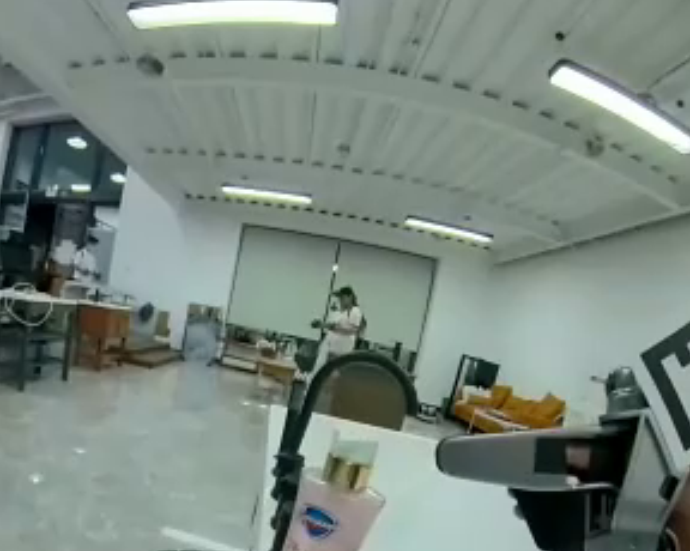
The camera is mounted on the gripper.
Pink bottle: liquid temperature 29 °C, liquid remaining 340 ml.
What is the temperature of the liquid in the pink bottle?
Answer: 29 °C
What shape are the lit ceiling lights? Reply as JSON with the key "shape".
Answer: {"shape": "long rectangle"}
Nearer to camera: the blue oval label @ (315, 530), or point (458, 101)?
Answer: The blue oval label @ (315, 530)
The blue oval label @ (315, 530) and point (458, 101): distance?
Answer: Roughly 3.28 meters
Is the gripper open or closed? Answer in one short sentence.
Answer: I can't tell for sure whether the gripper is open or closed from this view.
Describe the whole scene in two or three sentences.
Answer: This is a tilted, wide-angle view of a large white room with a ribbed ceiling, bright lights and a shiny grey floor. A person in light clothing stands near large covered windows at the back, with an orange-brown sofa to the right and work tables to the left. In the foreground, a pink bottle with a gold collar stands near a dark grey mechanical part.
